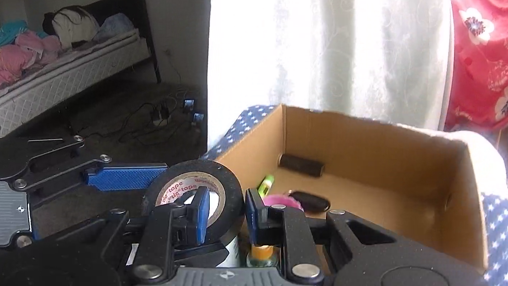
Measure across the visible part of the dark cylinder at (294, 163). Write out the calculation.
True size: about 7.8 cm
Endpoints: (278, 159), (323, 171)
Size in the image = sqrt((323 - 278)^2 + (171 - 159)^2) = 47 px
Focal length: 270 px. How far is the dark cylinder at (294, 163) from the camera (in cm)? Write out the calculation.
Depth = focal length * true size / size in the image = 270 * 7.8 / 47 = 44.8 cm
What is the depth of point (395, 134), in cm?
32.4
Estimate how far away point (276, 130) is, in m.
0.420
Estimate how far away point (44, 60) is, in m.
1.666
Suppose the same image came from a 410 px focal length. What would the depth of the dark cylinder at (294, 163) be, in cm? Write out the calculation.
Depth = focal length * true size / size in the image = 410 * 7.8 / 47 = 68.0 cm
